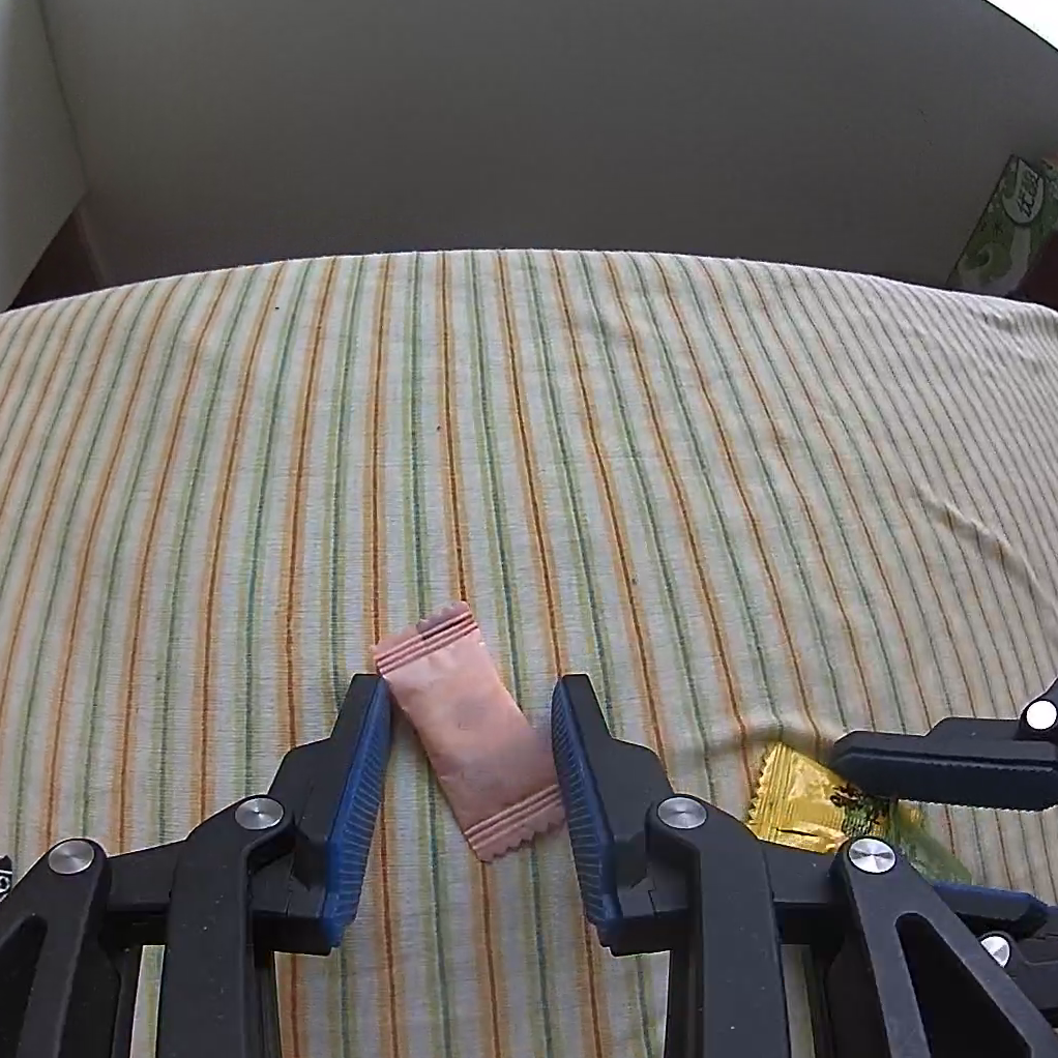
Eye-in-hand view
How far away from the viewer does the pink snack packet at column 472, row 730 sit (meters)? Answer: Its depth is about 0.120 m.
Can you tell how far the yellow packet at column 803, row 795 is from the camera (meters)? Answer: I'd say 0.115 m.
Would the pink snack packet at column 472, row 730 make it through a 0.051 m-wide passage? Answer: yes
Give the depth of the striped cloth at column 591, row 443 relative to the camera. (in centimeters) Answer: Roughly 16.1 cm.
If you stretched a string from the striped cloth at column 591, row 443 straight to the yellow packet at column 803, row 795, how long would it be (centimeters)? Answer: It comes to 10.0 cm.
